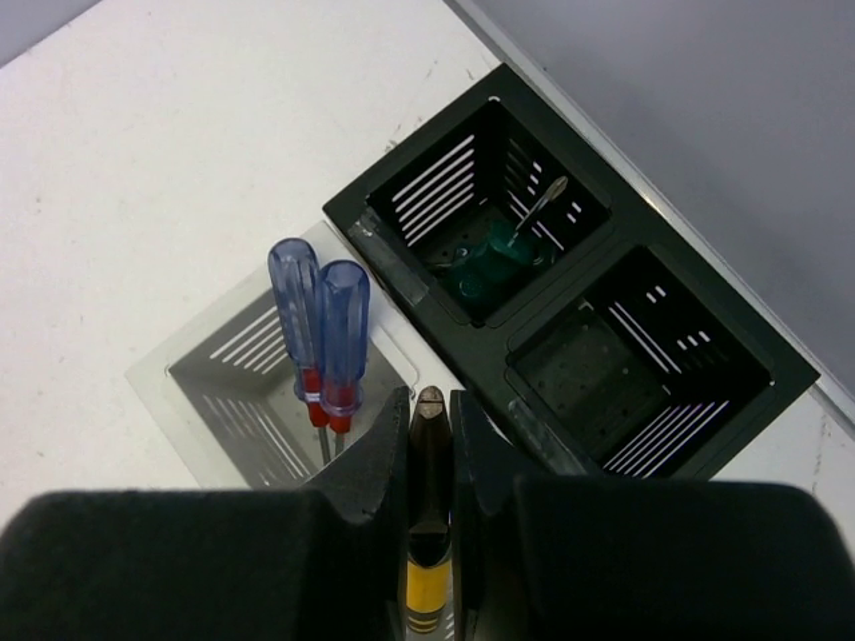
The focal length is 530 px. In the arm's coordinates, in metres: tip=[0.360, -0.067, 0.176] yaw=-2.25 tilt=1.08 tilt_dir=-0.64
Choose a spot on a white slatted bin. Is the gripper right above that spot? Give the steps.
White slatted bin: pixel (173, 386)
Where the gripper would land: (426, 406)
Gap right in the picture ≈ -0.110 m
Gap up in the picture ≈ 0.014 m
Picture right, in the arm's axes = (cos(yaw), sin(yaw)) = (cos(-2.25), sin(-2.25)) = (-0.628, -0.778)
Picture up, in the arm's axes = (-sin(yaw), cos(yaw)) = (0.778, -0.628)
Move = gap right · picture right + gap up · picture up = -0.110 · (-0.628, -0.778) + 0.014 · (0.778, -0.628) = (0.080, 0.077) m
Goal = tip + move = (0.360, -0.067) + (0.080, 0.077) = (0.440, 0.010) m
Length of the move = √(0.080² + 0.077²) = 0.111 m
Lined up (within 0.02 m)? 0.111 ≥ 0.02, so no
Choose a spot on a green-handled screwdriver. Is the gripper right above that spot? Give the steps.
Green-handled screwdriver: pixel (486, 262)
Where the gripper would land: (426, 406)
Gap right in the picture ≈ 0.021 m
Gap up in the picture ≈ 0.075 m
Picture right, in the arm's axes = (cos(yaw), sin(yaw)) = (cos(-2.25), sin(-2.25)) = (-0.628, -0.778)
Picture up, in the arm's axes = (-sin(yaw), cos(yaw)) = (0.778, -0.628)
Move = gap right · picture right + gap up · picture up = 0.021 · (-0.628, -0.778) + 0.075 · (0.778, -0.628) = (0.045, -0.063) m
Goal = tip + move = (0.360, -0.067) + (0.045, -0.063) = (0.405, -0.130) m
Length of the move = √(0.045² + (-0.063)²) = 0.077 m
Lined up (within 0.02 m)? 0.077 ≥ 0.02, so no
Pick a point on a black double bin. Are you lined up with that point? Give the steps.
Black double bin: pixel (617, 243)
Where the gripper would land: (426, 406)
Gap right in the picture ≈ 0.074 m
Gap up in the picture ≈ 0.070 m
Picture right, in the arm's axes = (cos(yaw), sin(yaw)) = (cos(-2.25), sin(-2.25)) = (-0.628, -0.778)
Picture up, in the arm's axes = (-sin(yaw), cos(yaw)) = (0.778, -0.628)
Move = gap right · picture right + gap up · picture up = 0.074 · (-0.628, -0.778) + 0.070 · (0.778, -0.628) = (0.008, -0.102) m
Goal = tip + move = (0.360, -0.067) + (0.008, -0.102) = (0.368, -0.169) m
Length of the move = √(0.008² + (-0.102)²) = 0.102 m
Lined up (within 0.02 m)? 0.102 ≥ 0.02, so no
